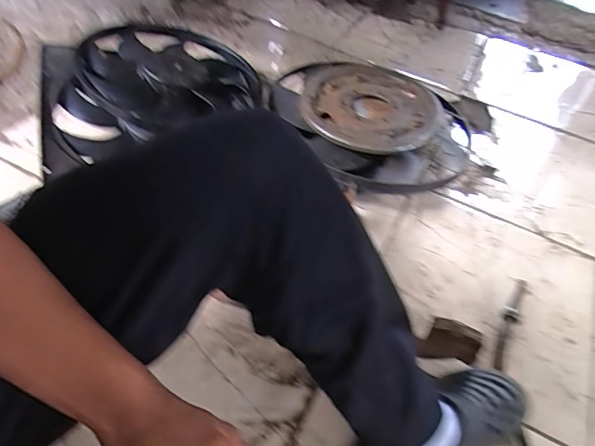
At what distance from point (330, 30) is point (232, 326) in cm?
94.8

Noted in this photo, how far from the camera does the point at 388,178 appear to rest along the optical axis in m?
0.800

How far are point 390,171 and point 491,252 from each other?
0.832ft

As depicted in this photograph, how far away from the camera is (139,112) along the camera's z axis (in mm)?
785

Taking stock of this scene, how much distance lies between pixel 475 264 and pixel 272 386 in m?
0.435

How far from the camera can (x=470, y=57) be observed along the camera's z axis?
1.173 metres

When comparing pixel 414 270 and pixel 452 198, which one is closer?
pixel 414 270

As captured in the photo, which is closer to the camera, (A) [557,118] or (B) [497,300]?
(B) [497,300]

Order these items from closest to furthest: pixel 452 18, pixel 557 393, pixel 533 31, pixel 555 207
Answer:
pixel 557 393
pixel 555 207
pixel 533 31
pixel 452 18

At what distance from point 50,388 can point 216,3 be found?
1.216 metres

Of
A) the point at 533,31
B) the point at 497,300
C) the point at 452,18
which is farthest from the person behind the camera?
the point at 452,18

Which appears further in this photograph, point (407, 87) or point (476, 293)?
point (407, 87)

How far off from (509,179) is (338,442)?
664mm

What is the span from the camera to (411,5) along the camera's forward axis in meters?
1.321

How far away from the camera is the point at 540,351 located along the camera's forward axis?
0.700 meters

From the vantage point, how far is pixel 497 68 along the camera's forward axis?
1212mm

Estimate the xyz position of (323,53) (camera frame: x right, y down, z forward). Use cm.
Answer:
(7.5, -47.4, 119.5)

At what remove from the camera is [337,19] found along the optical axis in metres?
1.281

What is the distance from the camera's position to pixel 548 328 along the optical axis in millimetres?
722

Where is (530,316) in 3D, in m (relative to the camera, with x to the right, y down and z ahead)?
(0.404, 0.161, 0.731)

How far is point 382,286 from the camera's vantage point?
1.532 feet

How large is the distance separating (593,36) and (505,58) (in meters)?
0.308

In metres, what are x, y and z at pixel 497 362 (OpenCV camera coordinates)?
(0.329, 0.228, 0.698)
